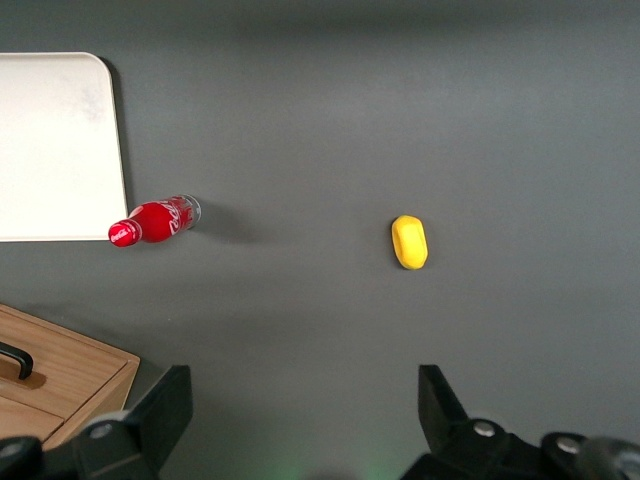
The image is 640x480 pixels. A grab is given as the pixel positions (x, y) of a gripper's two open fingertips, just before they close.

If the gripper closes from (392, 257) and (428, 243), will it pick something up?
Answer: Yes

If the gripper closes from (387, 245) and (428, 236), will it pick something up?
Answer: Yes

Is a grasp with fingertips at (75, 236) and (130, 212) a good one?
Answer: No

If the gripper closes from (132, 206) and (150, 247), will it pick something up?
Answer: Yes

